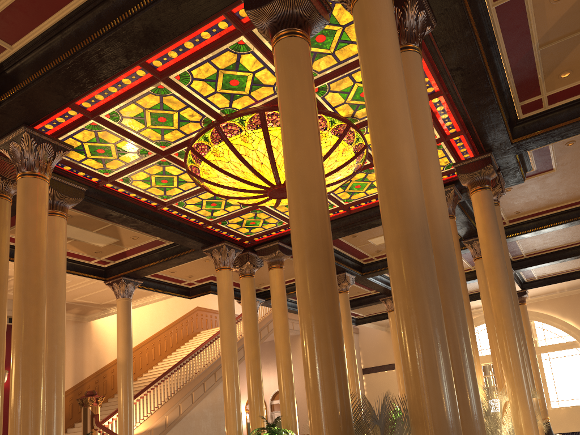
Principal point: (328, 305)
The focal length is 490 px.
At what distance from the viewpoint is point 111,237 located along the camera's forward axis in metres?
10.5

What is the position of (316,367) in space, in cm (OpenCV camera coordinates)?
(-9, 48, 381)

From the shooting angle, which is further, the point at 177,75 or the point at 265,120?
the point at 265,120

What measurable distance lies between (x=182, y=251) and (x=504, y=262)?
6.98 meters

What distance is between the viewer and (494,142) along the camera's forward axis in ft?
25.9

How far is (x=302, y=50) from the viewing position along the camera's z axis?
4463 mm

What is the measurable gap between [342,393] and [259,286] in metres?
12.0

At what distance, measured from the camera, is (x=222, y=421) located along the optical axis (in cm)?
1646

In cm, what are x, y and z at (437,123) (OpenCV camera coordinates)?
(164, -282, 762)

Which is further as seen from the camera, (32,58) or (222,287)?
(222,287)

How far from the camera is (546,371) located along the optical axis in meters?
22.9

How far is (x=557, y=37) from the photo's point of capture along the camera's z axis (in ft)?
20.2

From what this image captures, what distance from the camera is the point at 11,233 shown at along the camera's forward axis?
968 cm

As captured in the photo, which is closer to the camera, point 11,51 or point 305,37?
point 305,37

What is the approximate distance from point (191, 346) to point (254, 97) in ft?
48.9

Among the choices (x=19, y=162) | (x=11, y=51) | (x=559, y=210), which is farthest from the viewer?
(x=559, y=210)

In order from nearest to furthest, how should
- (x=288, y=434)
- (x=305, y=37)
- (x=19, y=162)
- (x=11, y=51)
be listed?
(x=305, y=37)
(x=11, y=51)
(x=19, y=162)
(x=288, y=434)

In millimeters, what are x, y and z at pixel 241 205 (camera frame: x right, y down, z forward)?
(-1745, -1957, 9699)

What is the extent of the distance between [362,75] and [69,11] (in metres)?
3.17

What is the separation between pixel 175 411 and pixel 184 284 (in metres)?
3.79

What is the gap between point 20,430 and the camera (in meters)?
5.51

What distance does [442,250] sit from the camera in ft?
14.3

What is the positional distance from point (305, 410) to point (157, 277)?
410 inches
